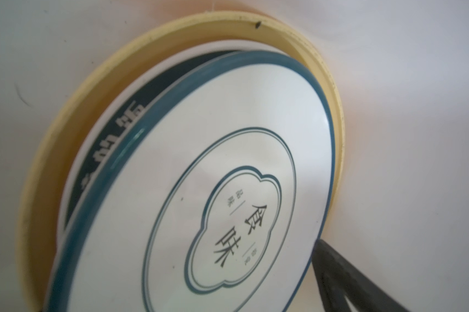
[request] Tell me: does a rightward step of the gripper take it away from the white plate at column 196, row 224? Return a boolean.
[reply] True
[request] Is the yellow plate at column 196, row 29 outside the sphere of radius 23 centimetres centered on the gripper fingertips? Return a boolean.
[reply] False
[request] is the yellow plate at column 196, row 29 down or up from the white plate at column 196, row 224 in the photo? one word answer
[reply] Up.
